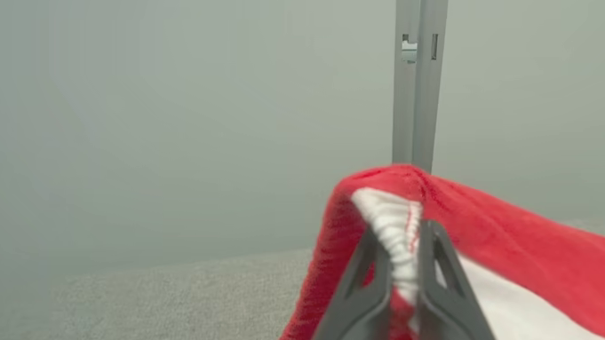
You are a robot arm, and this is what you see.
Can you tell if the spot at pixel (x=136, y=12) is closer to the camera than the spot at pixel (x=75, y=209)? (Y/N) Y
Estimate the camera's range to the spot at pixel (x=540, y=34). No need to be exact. I'd say 0.59 m.
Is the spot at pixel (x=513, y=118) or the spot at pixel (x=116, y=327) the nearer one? The spot at pixel (x=116, y=327), by the look of it.
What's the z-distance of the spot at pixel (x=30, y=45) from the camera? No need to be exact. Roughly 0.58 m.
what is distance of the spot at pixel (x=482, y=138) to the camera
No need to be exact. Close to 0.66 m.
